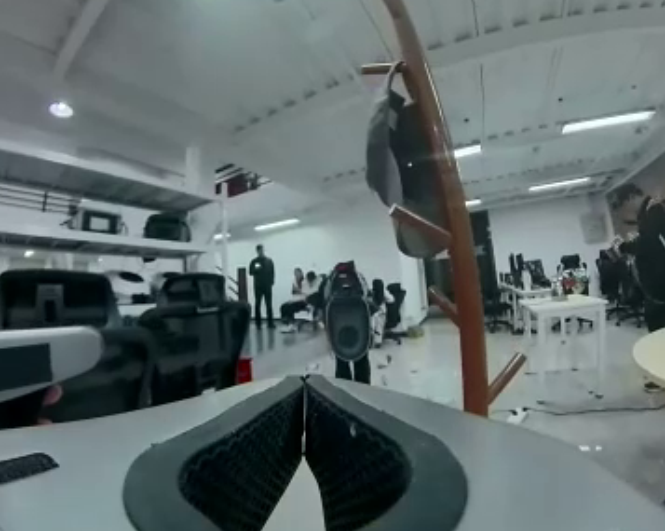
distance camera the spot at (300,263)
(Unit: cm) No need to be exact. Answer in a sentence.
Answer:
From the lens, the spot at (300,263) is about 495 centimetres away.
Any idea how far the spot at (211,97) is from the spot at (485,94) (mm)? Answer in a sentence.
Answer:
Measured in 3D, the distance from the spot at (211,97) to the spot at (485,94) is 2678 millimetres.
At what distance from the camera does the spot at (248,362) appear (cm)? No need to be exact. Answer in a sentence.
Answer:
Measured from the camera, the spot at (248,362) is 220 centimetres away.
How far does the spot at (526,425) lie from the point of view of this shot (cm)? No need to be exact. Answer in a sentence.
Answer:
In this image, the depth of the spot at (526,425) is roughly 160 centimetres.
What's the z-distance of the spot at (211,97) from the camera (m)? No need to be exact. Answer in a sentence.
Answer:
From the viewpoint of this photo, the spot at (211,97) is 2.16 metres away.
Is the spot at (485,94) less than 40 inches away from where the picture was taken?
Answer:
no
